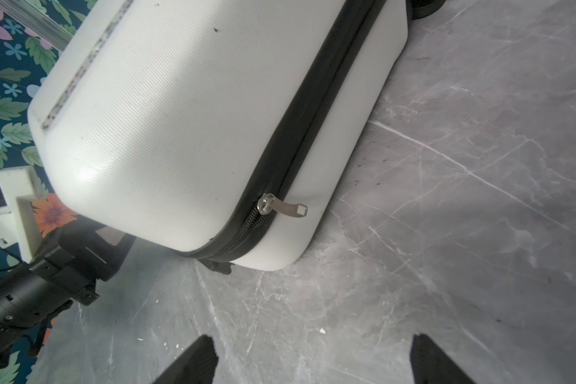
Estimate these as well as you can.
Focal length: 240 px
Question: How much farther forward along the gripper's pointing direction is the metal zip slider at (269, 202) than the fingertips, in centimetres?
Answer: Looks like 9.2 cm.

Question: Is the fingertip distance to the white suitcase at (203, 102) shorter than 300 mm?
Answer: yes

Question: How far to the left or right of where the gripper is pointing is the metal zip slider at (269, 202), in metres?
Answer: It's 0.026 m to the left.

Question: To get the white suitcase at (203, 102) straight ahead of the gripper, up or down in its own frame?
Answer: Shift up.

